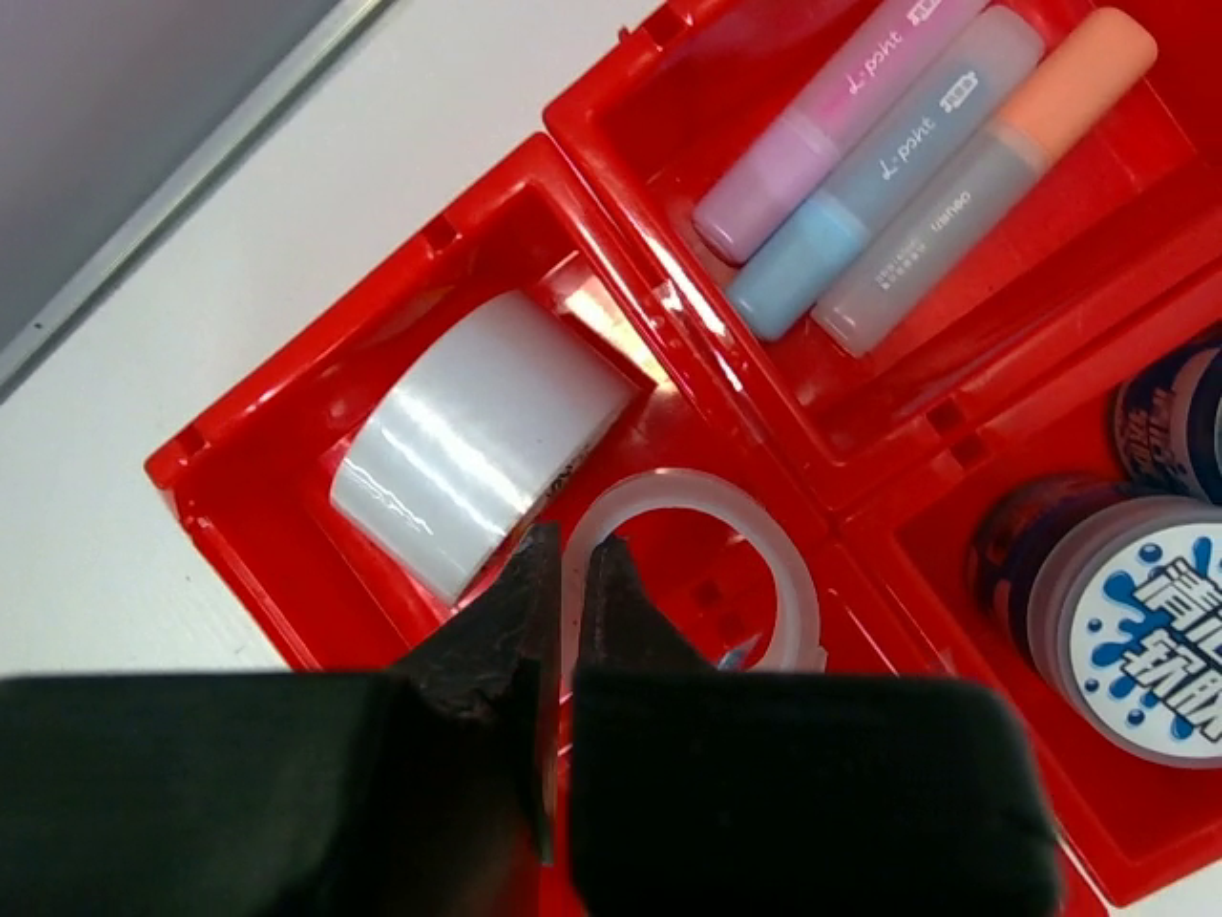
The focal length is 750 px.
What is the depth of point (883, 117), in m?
0.222
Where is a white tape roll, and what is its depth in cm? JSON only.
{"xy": [480, 432], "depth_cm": 18.2}
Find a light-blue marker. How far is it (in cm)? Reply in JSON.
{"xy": [886, 170], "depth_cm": 22.3}
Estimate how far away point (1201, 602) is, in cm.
17.5
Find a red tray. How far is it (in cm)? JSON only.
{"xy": [249, 432], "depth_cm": 20.5}
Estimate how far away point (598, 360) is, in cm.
20.6
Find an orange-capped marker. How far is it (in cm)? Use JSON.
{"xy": [993, 170], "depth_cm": 21.9}
